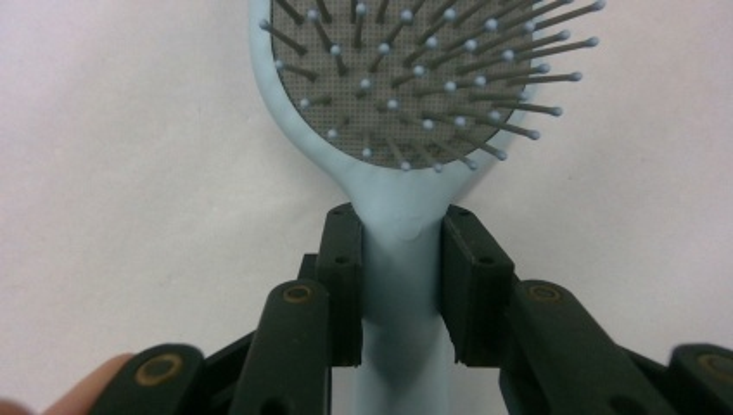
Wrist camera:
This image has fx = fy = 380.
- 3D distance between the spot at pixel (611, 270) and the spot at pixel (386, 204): 3.1 inches
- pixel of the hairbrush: (415, 78)
